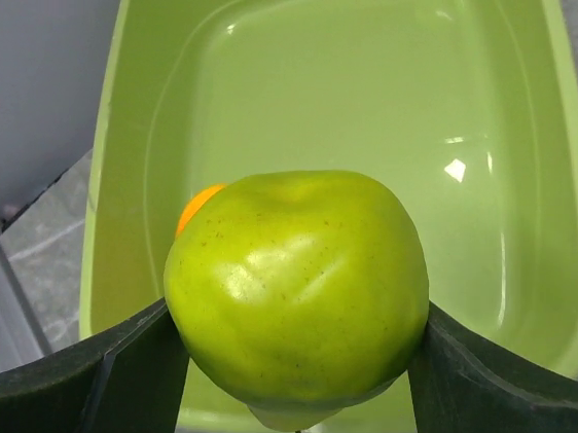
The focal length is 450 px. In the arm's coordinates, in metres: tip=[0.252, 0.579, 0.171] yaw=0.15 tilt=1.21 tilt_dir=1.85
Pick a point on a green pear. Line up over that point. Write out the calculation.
Green pear: at (298, 288)
Spot straight below the gripper: (298, 300)
Gap right in the image ≈ 0.018 m
Gap up in the image ≈ -0.008 m (measured in the arm's xy plane; from this camera angle, the point appears above the landing spot)
Image right, in the arm's axes = (cos(yaw), sin(yaw)) = (cos(0.15), sin(0.15)) = (0.989, 0.149)
Image up, in the arm's axes = (-sin(yaw), cos(yaw)) = (-0.149, 0.989)
Move = gap right * image right + gap up * image up = 0.018 * (0.989, 0.149) + (-0.008) * (-0.149, 0.989) = (0.019, -0.005) m
Goal = tip + move = (0.252, 0.579) + (0.019, -0.005) = (0.271, 0.574) m
Length of the move = sqrt(0.019^2 + (-0.005)^2) = 0.01965 m
Lined up to begin with (within 0.02 m)? 0.01965 < 0.02, so yes
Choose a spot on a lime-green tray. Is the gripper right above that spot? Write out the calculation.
Lime-green tray: at (530, 154)
Spot straight below the gripper: (298, 300)
Gap right in the image ≈ 0.098 m
Gap up in the image ≈ 0.100 m
Image right, in the arm's axes = (cos(yaw), sin(yaw)) = (cos(0.15), sin(0.15)) = (0.989, 0.149)
Image up, in the arm's axes = (-sin(yaw), cos(yaw)) = (-0.149, 0.989)
Move = gap right * image right + gap up * image up = 0.098 * (0.989, 0.149) + 0.100 * (-0.149, 0.989) = (0.082, 0.114) m
Goal = tip + move = (0.252, 0.579) + (0.082, 0.114) = (0.334, 0.693) m
Length of the move = sqrt(0.082^2 + 0.114^2) = 0.140 m
Lined up (within 0.02 m)? 0.140 >= 0.02, so no
